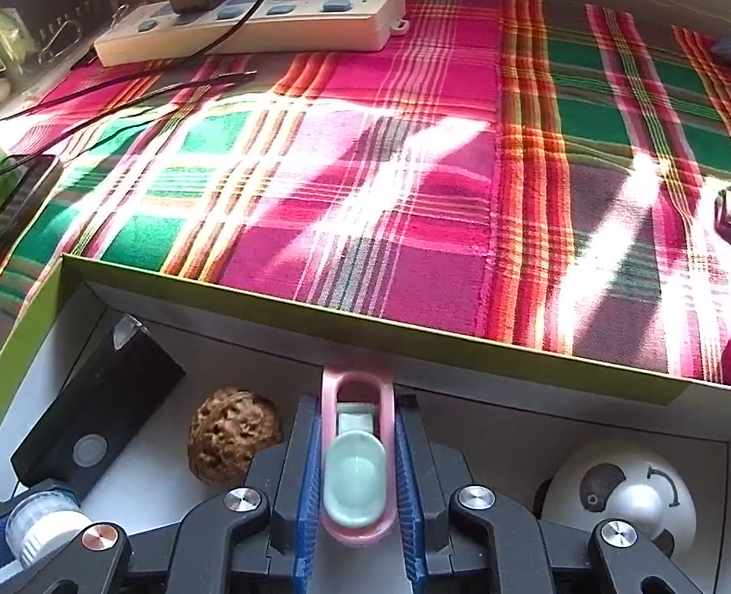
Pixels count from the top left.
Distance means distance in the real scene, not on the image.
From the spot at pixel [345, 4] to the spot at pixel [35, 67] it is 34 cm.
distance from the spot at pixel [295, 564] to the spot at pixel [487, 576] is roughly 3 cm
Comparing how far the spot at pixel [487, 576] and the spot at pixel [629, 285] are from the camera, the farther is the spot at pixel [629, 285].
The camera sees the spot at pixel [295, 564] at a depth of 7 cm.
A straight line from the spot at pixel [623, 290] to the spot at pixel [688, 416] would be 6 cm long.
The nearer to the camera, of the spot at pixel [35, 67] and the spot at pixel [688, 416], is the spot at pixel [688, 416].
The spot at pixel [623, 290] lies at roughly 15 cm from the camera.
